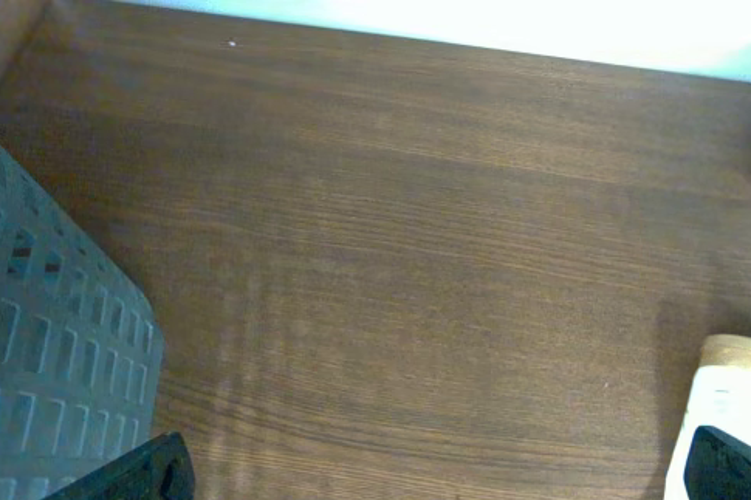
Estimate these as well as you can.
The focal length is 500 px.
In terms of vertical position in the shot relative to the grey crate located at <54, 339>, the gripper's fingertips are further down.
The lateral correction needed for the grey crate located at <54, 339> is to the left.
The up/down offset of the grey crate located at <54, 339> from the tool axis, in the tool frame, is 0.07 metres down.
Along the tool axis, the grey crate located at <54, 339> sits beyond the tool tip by 0.15 metres.
